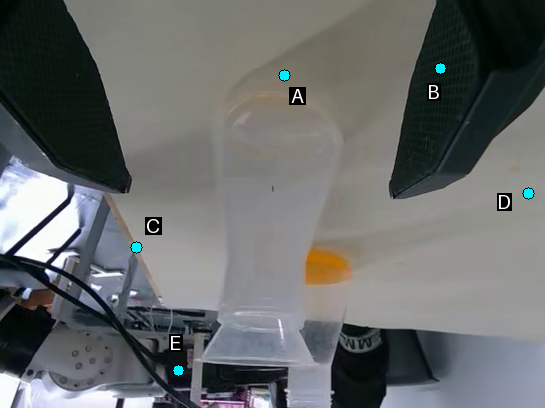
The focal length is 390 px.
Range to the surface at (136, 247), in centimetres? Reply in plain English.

The depth of the surface at (136, 247) is 50.2cm.

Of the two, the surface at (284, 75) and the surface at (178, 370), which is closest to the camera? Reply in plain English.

Of the surface at (284, 75) and the surface at (178, 370), the lower depth value goes to the surface at (284, 75).

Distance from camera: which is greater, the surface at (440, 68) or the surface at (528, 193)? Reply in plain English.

Of the surface at (440, 68) and the surface at (528, 193), the one sitting further away is the surface at (528, 193).

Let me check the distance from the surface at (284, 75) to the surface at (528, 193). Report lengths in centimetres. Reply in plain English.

The 3D distance between the surface at (284, 75) and the surface at (528, 193) comes to 22.4cm.

